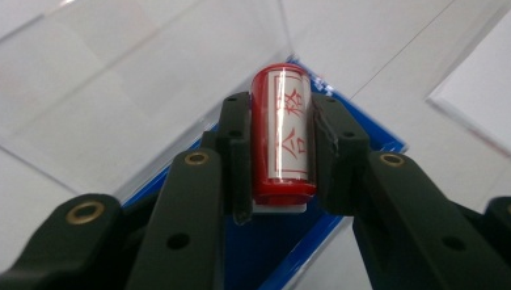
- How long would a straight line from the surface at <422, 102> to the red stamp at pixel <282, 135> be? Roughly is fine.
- 128mm
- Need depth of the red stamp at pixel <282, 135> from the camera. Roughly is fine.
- 98mm
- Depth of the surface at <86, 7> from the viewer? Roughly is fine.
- 217mm
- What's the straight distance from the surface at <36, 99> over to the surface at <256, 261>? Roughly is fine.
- 176mm
